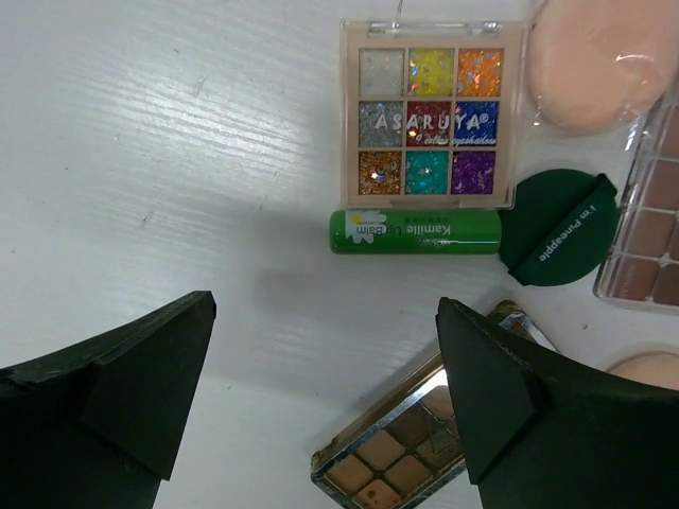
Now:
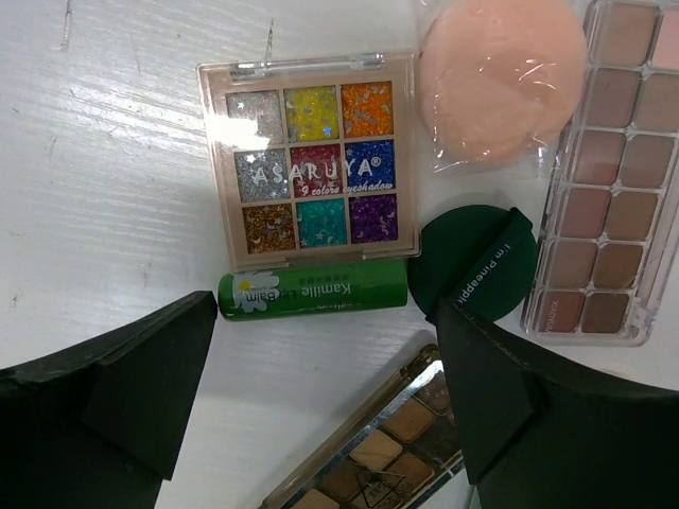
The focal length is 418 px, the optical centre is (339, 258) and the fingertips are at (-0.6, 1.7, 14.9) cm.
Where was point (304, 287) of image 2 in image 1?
[409, 225]
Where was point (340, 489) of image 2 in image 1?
[407, 432]
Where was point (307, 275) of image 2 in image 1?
[411, 215]
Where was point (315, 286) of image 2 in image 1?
[419, 226]
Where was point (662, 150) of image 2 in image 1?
out of view
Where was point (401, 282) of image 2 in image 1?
[495, 231]
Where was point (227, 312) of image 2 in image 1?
[336, 243]
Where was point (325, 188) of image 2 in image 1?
[435, 138]
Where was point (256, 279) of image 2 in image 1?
[365, 215]
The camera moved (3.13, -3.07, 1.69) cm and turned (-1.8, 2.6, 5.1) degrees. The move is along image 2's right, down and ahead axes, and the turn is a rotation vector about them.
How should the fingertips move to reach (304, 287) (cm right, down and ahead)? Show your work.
Match in image 1: (409, 225)
Lens distortion: small
Corrected for the turn = (409, 225) rotated by (1.8, -2.6, -5.1) degrees = (386, 207)
Shift in x = 386 - 304 = 82 px
Pixels from centre = 386 - 339 = 47 px
Depth = (focal length * move right - pixels from centre * move ahead) / shift = (418 * 3.13 - 47 * 1.69) / 82 = (1308.34 - 79.43) / 82 = 1228.91 / 82 = 15.0 cm
Right of the camera = (x - centre x) * depth / focal length = (304 - 339) * 15.0 / 418 = -1.3 cm
Down from the camera = (y - centre y) * depth / focal length = (287 - 258) * 15.0 / 418 = 1.0 cm
From the fingertips = (right, down, depth) - fingertips = (-1.3, 1.0, 15.0) - (-0.6, 1.7, 14.9) = (-0.7, -0.7, 0.1) cm
Would the fingertips close on that exact spot? maybe
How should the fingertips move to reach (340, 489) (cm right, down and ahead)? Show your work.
Match in image 1: (407, 432)
Lens distortion: small
Corrected for the turn = (407, 432) rotated by (1.8, -2.6, -5.1) degrees = (401, 410)
Shift in y = 410 - 489 = -79 px
Pixels from centre = 410 - 258 = 152 px
Depth = (focal length * move down - pixels from centre * move ahead) / shift = (418 * (-3.07) - 152 * 1.69) / (-79) = (-1283.26 - 256.88) / (-79) = -1540.14 / (-79) = 19.5 cm
Right of the camera = (x - centre x) * depth / focal length = (340 - 339) * 19.5 / 418 = 0.0 cm
Down from the camera = (y - centre y) * depth / focal length = (489 - 258) * 19.5 / 418 = 10.8 cm
From the fingertips = (right, down, depth) - fingertips = (0.0, 10.8, 19.5) - (-0.6, 1.7, 14.9) = (0.6, 9.1, 4.6) cm
Would the fingertips close on that exact spot? no
